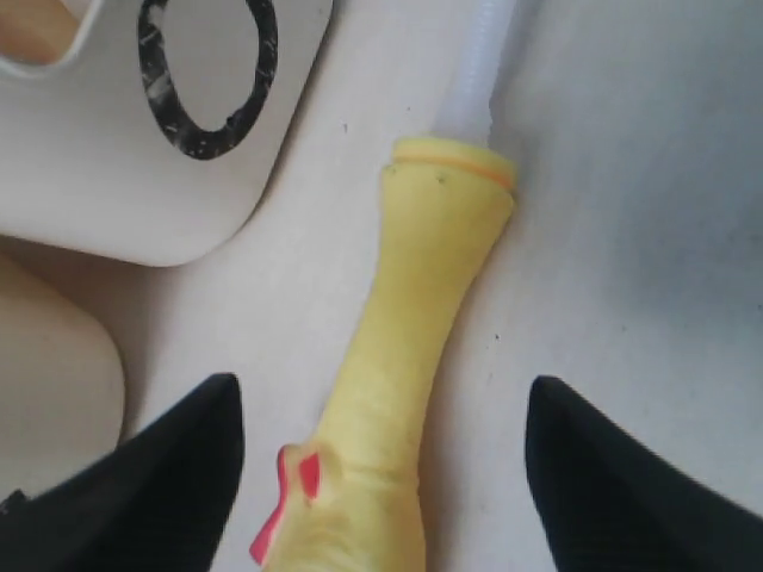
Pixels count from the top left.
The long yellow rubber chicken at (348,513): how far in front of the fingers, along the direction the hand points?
1.8cm.
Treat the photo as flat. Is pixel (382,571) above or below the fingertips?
Below.
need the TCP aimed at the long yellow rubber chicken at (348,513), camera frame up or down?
Down.
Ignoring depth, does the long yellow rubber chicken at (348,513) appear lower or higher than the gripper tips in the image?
Lower.
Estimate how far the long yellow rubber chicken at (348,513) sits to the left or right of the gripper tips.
1.0cm left.
